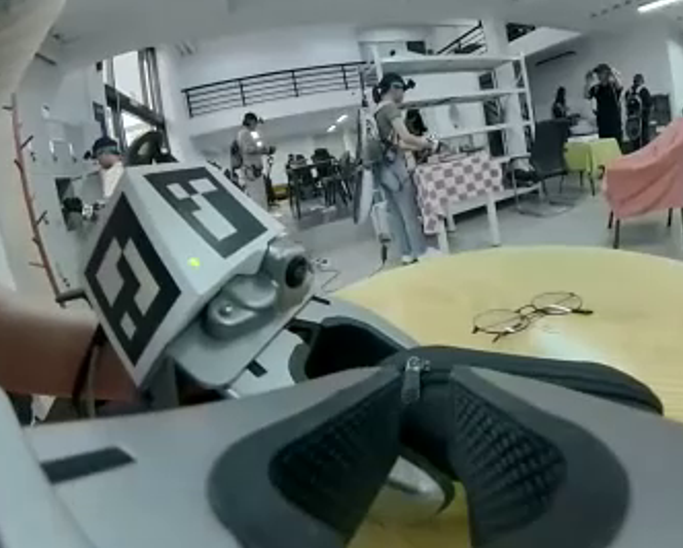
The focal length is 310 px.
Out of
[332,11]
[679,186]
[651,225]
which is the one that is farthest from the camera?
[332,11]

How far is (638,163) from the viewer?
4.025 ft

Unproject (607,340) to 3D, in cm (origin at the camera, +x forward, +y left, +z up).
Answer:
(20.7, -22.4, -6.9)

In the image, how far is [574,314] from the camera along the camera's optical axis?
25.4cm

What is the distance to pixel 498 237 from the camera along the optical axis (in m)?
2.275

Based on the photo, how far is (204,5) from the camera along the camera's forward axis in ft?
8.430

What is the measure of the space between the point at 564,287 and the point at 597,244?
195.9 centimetres

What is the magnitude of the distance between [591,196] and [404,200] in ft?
6.728

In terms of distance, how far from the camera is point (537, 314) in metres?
0.280

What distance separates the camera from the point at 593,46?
10.179 ft

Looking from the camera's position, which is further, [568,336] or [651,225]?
[651,225]

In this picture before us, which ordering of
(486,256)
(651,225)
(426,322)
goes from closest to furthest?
1. (426,322)
2. (486,256)
3. (651,225)

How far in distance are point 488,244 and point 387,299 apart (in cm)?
221.9

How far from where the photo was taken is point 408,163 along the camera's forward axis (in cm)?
213.7

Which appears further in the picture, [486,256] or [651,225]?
[651,225]

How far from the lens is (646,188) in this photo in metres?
1.246

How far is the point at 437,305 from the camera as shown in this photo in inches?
14.38

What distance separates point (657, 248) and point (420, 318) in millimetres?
1985

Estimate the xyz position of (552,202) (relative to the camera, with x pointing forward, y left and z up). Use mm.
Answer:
(2596, -2109, 678)

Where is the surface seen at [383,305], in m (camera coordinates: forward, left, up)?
(0.398, -0.052, -0.041)

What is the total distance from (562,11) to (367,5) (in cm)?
325.7

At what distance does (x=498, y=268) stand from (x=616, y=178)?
1.871 meters

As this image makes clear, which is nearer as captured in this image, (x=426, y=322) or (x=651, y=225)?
(x=426, y=322)
